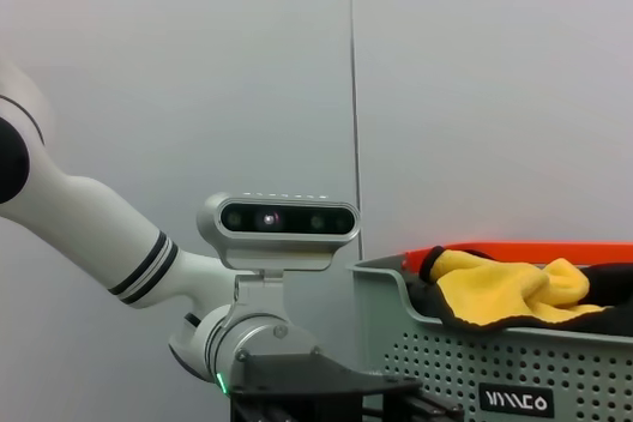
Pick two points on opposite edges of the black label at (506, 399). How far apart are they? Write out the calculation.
True span: about 5.4 cm
Edge pixels: (480, 397), (553, 403)
Span in the image = sqrt((553 - 480)^2 + (403 - 397)^2) = 73 px
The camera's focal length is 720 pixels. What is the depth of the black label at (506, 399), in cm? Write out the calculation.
Depth = focal length * true span / span in the image = 720 * 5.4 / 73 = 53.3 cm
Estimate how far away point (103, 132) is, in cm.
71.8
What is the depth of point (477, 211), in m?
0.775
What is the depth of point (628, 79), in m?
0.772
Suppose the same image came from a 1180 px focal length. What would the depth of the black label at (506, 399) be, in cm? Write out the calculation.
Depth = focal length * true span / span in the image = 1180 * 5.4 / 73 = 87.3 cm
